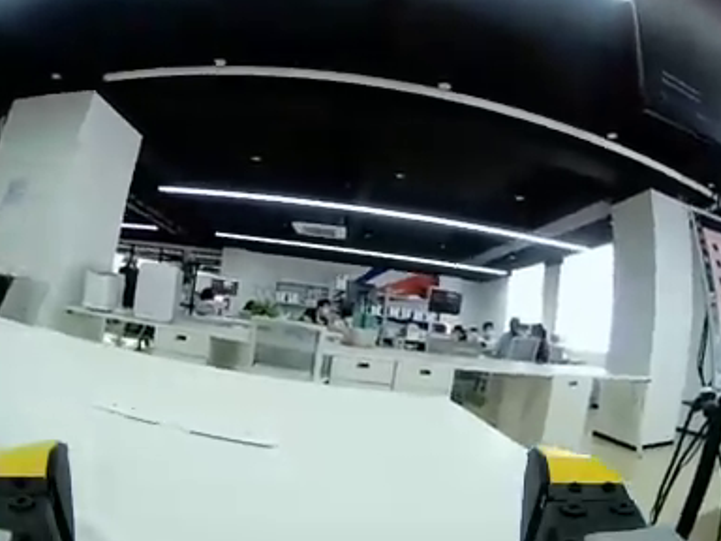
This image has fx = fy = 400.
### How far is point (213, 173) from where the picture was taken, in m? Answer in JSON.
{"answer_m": 4.616}

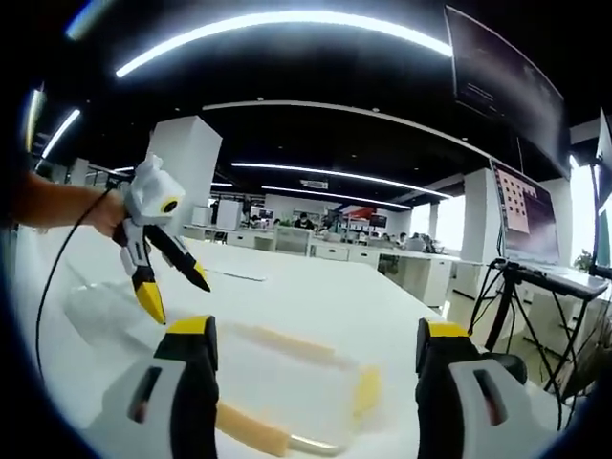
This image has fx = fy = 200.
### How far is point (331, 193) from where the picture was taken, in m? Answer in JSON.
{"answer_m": 4.927}

